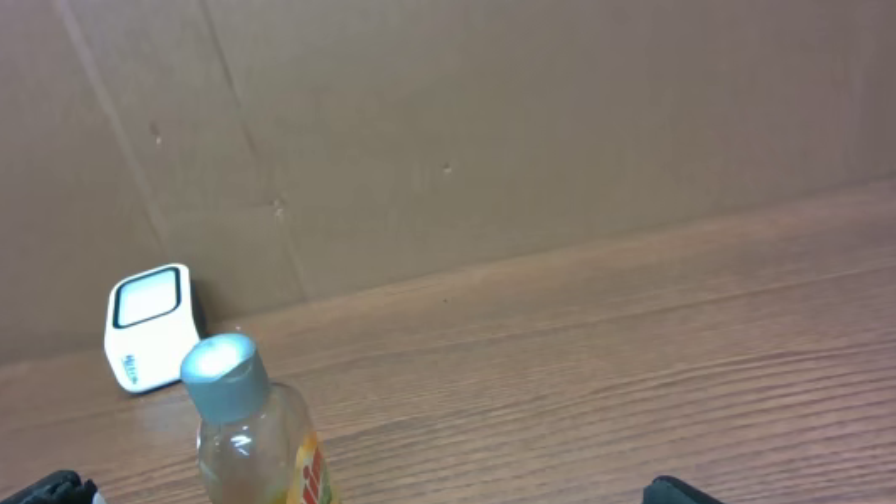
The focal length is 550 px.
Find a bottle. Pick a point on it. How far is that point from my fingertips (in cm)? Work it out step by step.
Where the fingertips would meet: at (378, 502), depth ≈ 9.5 cm
Bottle: at (273, 496), depth ≈ 22.2 cm
Forward = object depth - fingertip depth = 22.2 - 9.5 = 12.7 cm
Right of the fingertips ≈ -4.3 cm
Down from the fingertips ≈ 4.4 cm
Straight-line distance = √(forward² + right² + down²) = √(12.7² + (-4.3)² + 4.4²) = 14.1 cm
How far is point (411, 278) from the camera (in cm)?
64.0
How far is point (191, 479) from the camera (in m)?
0.410
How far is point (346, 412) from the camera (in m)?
0.438
